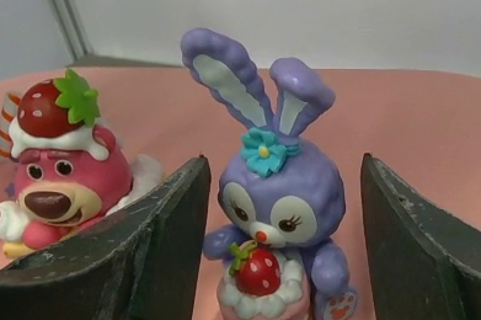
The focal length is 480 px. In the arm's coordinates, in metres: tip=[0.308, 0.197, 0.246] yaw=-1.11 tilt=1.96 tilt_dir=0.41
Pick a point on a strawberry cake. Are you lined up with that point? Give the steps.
Strawberry cake: pixel (264, 305)
Spot straight below the gripper: (301, 260)
Error right in the picture: about -0.008 m
Error up in the picture: about -0.035 m
Picture right, in the arm's axes = (cos(yaw), sin(yaw)) = (cos(-1.11), sin(-1.11)) = (0.445, -0.896)
Picture up, in the arm's axes = (-sin(yaw), cos(yaw)) = (0.896, 0.445)
Move = error right * picture right + error up * picture up = -0.008 * (0.445, -0.896) + (-0.035) * (0.896, 0.445) = (-0.035, -0.008) m
New position = tip + move = (0.308, 0.197) + (-0.035, -0.008) = (0.273, 0.189) m
Distance to move = sqrt((-0.035)^2 + (-0.008)^2) = 0.036 m
Lined up (within 0.02 m)? 0.036 >= 0.02, so no
